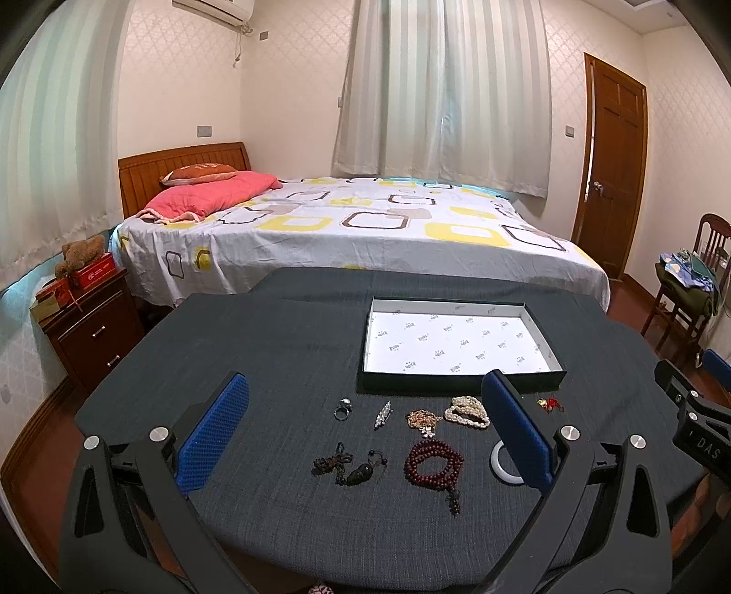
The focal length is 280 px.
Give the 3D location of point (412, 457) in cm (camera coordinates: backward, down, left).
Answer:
(-28.4, 18.7, -5.4)

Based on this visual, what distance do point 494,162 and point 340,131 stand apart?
1178 millimetres

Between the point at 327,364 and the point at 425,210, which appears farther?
the point at 425,210

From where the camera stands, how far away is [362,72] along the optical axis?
1590mm

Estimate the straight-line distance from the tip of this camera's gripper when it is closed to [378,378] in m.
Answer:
0.255

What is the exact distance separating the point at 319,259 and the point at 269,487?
2.139 feet

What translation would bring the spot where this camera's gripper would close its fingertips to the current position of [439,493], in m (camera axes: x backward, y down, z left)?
(-0.115, 0.183, -0.081)

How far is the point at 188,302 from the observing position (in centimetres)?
58.7

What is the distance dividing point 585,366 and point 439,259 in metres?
0.475

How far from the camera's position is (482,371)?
41.2cm

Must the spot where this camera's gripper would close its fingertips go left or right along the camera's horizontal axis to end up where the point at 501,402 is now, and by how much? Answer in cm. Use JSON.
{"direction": "right", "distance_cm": 4.9}

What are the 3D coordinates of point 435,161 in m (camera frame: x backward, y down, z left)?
(-1.834, -0.970, -0.501)

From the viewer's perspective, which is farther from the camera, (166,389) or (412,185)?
(412,185)

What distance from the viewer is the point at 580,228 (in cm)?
184.3

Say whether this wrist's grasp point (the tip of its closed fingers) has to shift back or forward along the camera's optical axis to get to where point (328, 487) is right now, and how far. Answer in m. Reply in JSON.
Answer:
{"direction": "forward", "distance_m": 0.124}

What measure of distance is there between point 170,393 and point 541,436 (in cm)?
47.1

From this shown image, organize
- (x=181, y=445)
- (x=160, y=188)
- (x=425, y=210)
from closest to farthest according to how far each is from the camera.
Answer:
(x=181, y=445) < (x=425, y=210) < (x=160, y=188)

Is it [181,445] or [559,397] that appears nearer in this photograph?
[181,445]

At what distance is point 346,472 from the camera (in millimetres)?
273

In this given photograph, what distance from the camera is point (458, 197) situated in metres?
1.504

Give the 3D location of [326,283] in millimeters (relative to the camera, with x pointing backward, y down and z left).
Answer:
(-702, -30, 99)

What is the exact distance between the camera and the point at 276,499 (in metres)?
0.234

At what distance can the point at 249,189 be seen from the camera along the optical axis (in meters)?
1.434

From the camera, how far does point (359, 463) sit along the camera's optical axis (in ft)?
0.933

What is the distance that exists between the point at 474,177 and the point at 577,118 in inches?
45.87

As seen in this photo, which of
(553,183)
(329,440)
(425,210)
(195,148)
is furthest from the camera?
(553,183)

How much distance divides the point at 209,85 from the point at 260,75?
49.3cm
